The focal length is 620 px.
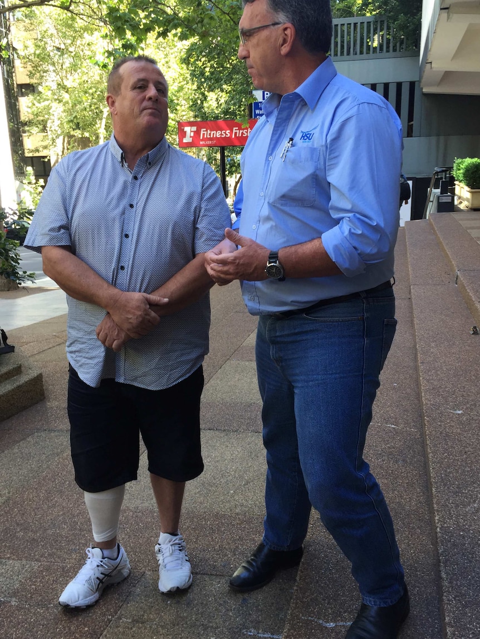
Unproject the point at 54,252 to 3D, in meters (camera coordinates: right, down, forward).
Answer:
(-0.73, -0.26, 2.44)

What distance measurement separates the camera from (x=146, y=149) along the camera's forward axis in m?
2.51

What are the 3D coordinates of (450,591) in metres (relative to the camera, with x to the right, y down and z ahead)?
(0.74, 0.95, 2.19)

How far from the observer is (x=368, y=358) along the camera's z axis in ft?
6.58

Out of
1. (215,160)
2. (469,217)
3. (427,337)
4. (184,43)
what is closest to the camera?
(427,337)

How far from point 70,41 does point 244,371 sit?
32.9m

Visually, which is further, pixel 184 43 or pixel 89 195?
pixel 184 43

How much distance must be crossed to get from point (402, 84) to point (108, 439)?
2829 centimetres

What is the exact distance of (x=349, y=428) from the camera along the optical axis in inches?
77.5

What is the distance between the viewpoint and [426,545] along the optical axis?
2693mm

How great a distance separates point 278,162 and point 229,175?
34.1m

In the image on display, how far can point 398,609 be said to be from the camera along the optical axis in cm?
211

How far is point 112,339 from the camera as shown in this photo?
7.84 ft

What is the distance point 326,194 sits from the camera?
1944 millimetres

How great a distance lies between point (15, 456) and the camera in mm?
4039

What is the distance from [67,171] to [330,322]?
4.10 feet

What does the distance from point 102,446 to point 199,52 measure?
22.2m

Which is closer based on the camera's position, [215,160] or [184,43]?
[184,43]

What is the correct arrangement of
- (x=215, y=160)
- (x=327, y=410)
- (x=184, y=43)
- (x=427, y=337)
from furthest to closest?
(x=215, y=160), (x=184, y=43), (x=427, y=337), (x=327, y=410)

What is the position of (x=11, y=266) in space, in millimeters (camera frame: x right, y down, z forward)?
(-2399, -557, 6566)

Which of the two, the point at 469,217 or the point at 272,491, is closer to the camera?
the point at 272,491

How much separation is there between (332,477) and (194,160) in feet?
4.54

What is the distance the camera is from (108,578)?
2580 mm
